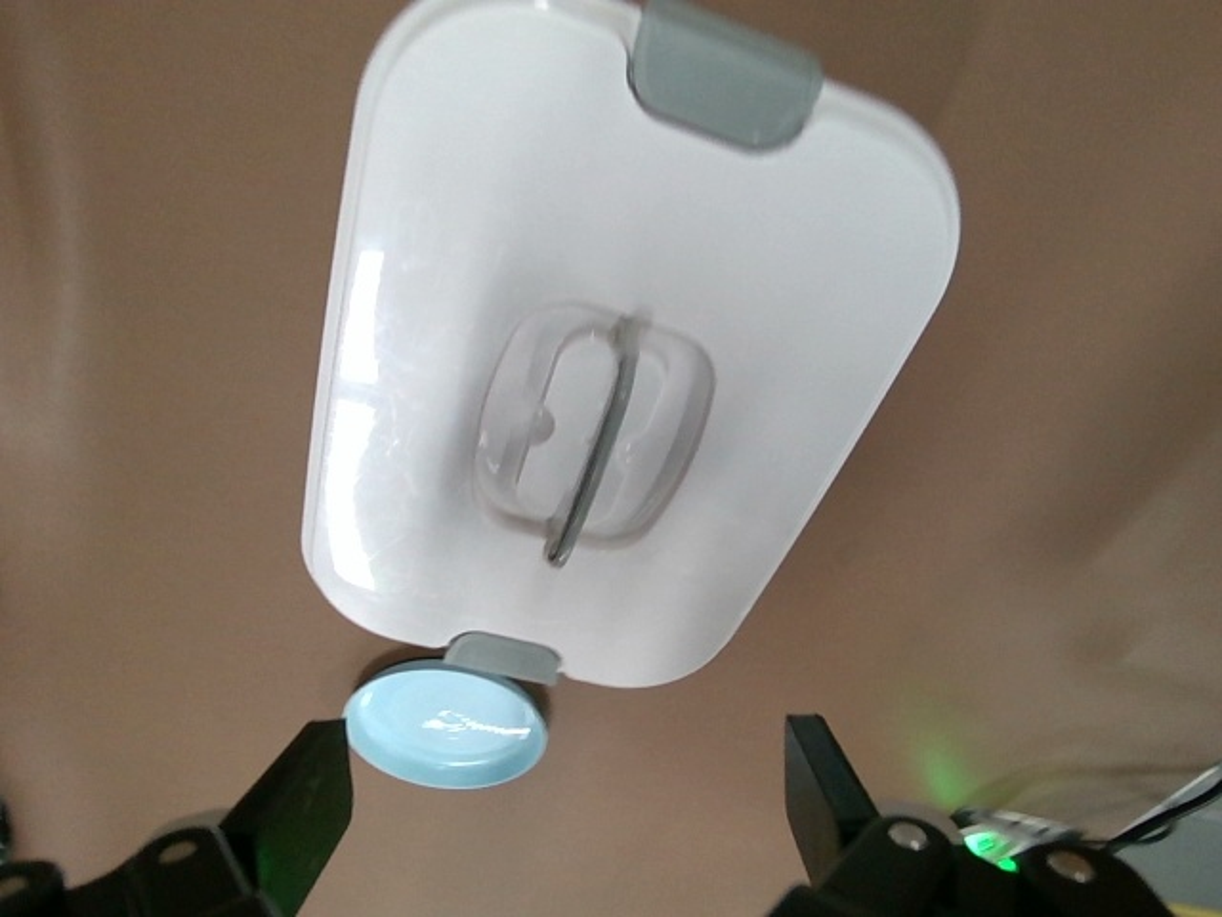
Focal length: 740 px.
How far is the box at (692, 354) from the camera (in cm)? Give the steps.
Actual size ≈ 24.2 cm
Endpoints: (329, 299), (890, 384)
Apparent size = √((890 - 329)² + (384 - 299)²) = 567 px
Depth = focal length × actual size / apparent size = 740 × 24.2 / 567 = 31.6 cm
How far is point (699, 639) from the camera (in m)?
0.420
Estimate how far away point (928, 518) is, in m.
0.567
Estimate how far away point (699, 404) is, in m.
0.335
